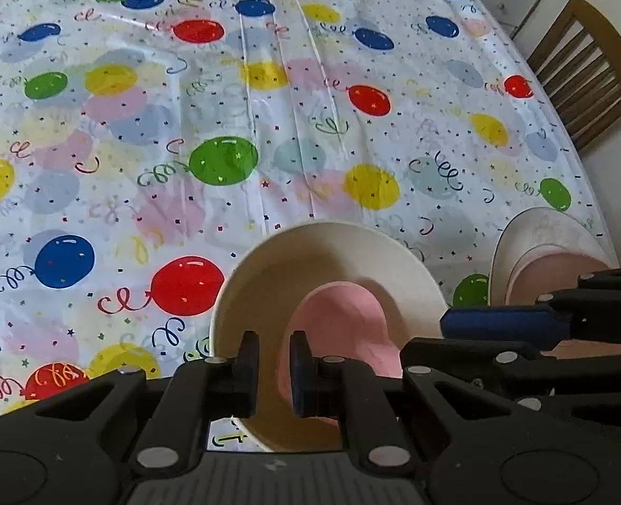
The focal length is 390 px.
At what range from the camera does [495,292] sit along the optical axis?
264 mm

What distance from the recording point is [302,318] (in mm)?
198

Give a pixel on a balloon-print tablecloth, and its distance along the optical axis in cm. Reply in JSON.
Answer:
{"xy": [225, 105], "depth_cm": 31.3}

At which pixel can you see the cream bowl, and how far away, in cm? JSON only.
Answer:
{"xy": [272, 275], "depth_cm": 18.9}

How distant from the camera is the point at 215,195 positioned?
28.1 cm

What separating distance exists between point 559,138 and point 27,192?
0.583 metres

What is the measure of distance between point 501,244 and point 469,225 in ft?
0.158

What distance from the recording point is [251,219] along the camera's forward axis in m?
0.280

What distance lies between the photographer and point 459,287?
302 millimetres

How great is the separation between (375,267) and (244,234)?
108 millimetres

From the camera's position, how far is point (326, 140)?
324mm

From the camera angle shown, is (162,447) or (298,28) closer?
(162,447)

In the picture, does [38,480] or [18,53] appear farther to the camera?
[18,53]

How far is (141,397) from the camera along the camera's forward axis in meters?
0.084

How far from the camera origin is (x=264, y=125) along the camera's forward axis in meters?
0.313

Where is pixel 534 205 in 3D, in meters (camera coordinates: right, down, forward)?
(0.235, -0.047, 0.363)

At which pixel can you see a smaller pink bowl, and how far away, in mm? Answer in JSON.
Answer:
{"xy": [346, 311], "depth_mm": 208}

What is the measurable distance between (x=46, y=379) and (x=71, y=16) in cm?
37.6

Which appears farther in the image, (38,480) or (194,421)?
(194,421)

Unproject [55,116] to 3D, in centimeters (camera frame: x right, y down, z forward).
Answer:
(-21.6, -11.7, 27.2)
